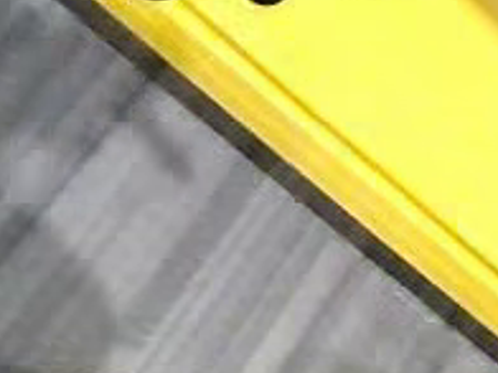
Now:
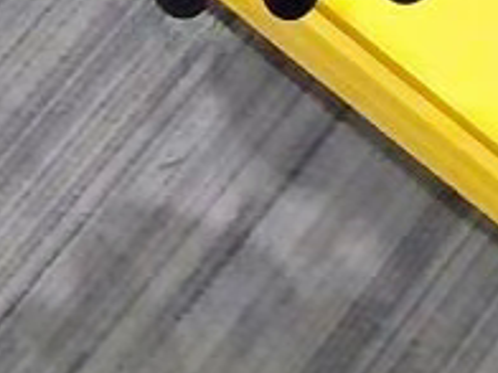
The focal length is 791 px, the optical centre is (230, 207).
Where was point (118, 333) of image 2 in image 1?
out of view
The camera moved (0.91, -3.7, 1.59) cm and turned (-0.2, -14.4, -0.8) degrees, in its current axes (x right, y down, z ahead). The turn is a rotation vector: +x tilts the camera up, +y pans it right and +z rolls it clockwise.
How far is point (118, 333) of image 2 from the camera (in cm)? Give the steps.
Match in image 1: out of view, so can't triangulate
Depth by eye ≈ 60.2 cm
